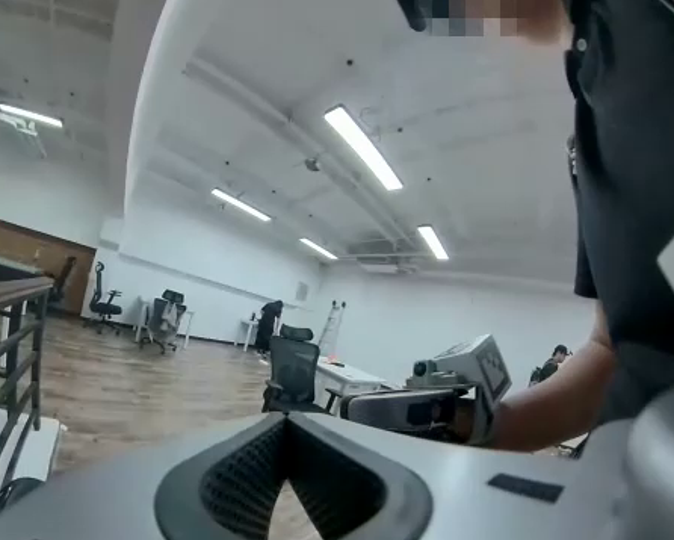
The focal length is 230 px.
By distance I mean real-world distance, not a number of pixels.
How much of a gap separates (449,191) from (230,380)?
4517 millimetres

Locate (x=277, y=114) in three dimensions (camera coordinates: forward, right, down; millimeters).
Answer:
(2506, -635, -1928)

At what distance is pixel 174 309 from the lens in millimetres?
2800

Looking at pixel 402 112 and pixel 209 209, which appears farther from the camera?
pixel 209 209

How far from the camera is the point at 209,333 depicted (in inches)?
183.10

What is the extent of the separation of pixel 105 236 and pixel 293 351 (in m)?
4.151

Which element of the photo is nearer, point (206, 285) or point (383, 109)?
point (383, 109)

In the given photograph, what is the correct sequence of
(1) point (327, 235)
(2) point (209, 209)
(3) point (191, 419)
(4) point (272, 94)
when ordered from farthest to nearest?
(1) point (327, 235) > (2) point (209, 209) > (4) point (272, 94) > (3) point (191, 419)

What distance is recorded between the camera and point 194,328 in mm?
4372

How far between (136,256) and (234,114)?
10.716 feet

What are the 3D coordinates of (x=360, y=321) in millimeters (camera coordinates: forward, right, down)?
(5939, 635, 1327)

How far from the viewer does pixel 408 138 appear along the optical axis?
2897 mm

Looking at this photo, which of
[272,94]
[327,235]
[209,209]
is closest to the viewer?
[272,94]

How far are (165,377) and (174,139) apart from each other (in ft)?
11.907

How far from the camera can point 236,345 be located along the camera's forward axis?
516.0 centimetres

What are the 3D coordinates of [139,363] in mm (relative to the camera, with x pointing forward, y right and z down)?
(2080, -2519, 1178)

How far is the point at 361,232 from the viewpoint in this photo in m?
5.565

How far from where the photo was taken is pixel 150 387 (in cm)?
165.6

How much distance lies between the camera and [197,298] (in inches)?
174.76

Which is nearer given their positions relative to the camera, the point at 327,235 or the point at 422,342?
the point at 422,342

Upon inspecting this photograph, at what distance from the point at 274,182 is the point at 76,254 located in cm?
401.0

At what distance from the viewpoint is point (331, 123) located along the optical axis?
73.73 inches

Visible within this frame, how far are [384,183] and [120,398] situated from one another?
136.34 inches
